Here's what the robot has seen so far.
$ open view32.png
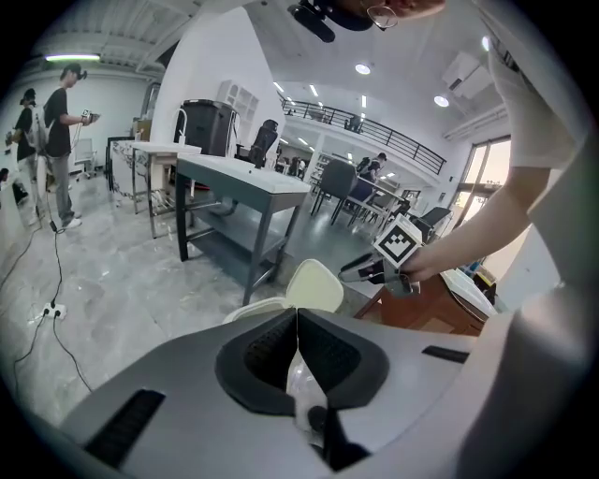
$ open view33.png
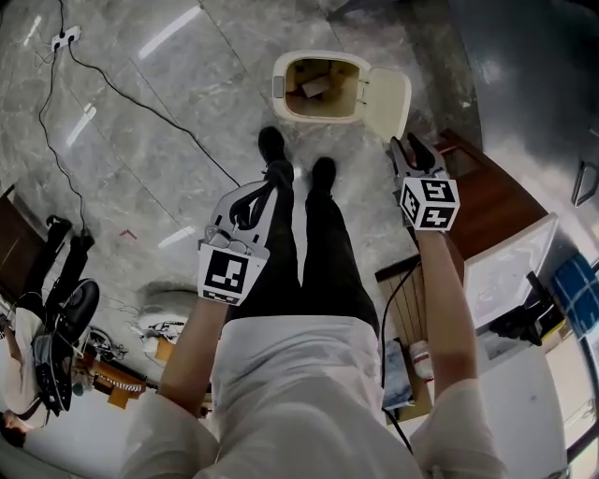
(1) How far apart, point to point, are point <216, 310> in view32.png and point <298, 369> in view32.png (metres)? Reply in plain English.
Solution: From point <216, 310> in view32.png to point <298, 369> in view32.png it is 0.595 m.
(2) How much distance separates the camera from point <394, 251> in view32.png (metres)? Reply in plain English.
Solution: The scene depth at point <394, 251> in view32.png is 0.235 m.
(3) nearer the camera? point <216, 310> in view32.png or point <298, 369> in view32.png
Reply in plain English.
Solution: Between point <216, 310> in view32.png and point <298, 369> in view32.png, the lens is nearest to point <298, 369> in view32.png.
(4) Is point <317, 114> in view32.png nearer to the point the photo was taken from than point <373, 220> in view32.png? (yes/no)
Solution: no
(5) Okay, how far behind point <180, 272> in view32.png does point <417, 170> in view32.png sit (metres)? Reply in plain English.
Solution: Point <417, 170> in view32.png is farther from the camera than point <180, 272> in view32.png by 3.586 m.
